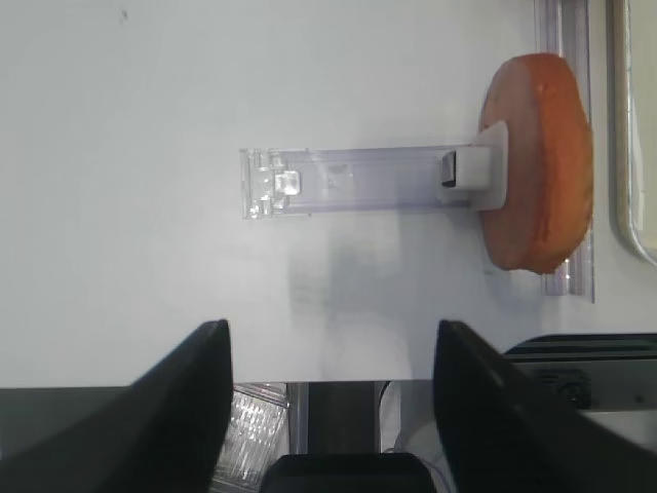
Input: Roughly how far is the spot at (80,438) from the spot at (102,292) in the actual scene?
Output: about 235 millimetres
Input: Distance of the spot at (102,292) from the lens?
Output: about 286 millimetres
Input: How far is the spot at (499,151) beyond the spot at (543,407) as seen from the camera?
Output: about 145 millimetres
Input: Which one is closer up, the spot at (167,102) or the spot at (531,83)?
Output: the spot at (531,83)
Input: Camera distance of the spot at (80,438)?
Output: about 71 millimetres
Input: quick q: the spot at (206,248) under 500 millimetres from the cam? (Y/N)
Output: Y
Input: How much distance lies between the spot at (543,407) and the spot at (531,83), point to point?
Output: about 146 millimetres
